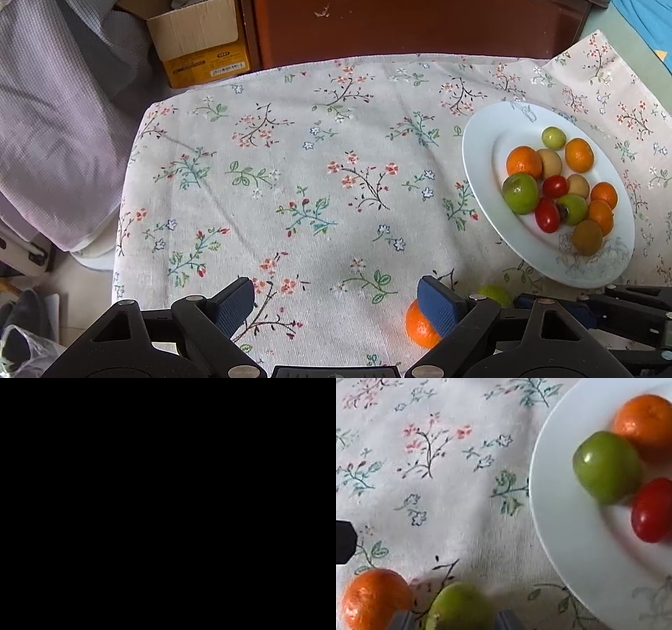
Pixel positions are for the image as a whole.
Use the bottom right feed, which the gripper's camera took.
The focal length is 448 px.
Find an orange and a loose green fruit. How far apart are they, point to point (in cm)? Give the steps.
Orange: at (374, 601), depth ≈ 18.6 cm
Loose green fruit: at (458, 624), depth ≈ 14.4 cm
Gap in the image plane ≈ 3.5 cm
Depth gap = 18.6 - 14.4 = 4.2 cm
Straight-line distance = sqrt(gap in the image plane^2 + depth gap^2) = sqrt(3.5^2 + 4.2^2) = 5.5 cm
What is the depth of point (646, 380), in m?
0.229
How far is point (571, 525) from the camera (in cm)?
18.9
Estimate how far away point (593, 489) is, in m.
0.188
